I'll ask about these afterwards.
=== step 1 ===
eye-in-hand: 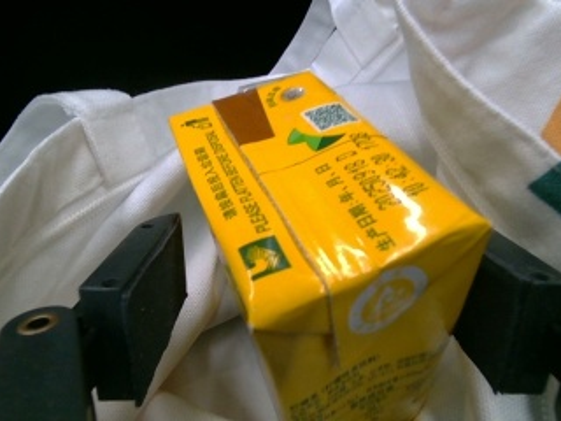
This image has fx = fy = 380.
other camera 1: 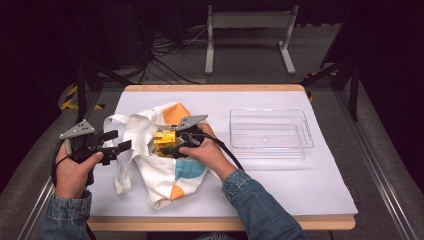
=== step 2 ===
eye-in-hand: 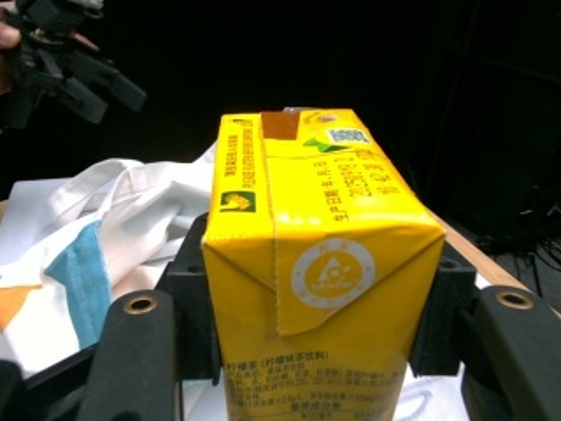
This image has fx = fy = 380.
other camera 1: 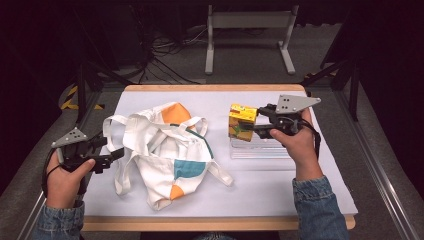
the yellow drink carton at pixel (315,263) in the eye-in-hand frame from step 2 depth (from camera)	6.8 cm
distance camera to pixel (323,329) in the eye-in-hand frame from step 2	7.6 cm
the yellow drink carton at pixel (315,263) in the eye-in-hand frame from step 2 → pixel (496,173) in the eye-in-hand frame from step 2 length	161.4 cm
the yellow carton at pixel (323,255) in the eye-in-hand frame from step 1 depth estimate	5.5 cm
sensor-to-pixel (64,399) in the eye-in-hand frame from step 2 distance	6.4 cm
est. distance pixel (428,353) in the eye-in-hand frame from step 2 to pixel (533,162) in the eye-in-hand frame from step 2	158.5 cm
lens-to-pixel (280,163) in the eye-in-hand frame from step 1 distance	7.2 cm
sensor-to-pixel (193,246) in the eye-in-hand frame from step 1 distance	14.6 cm
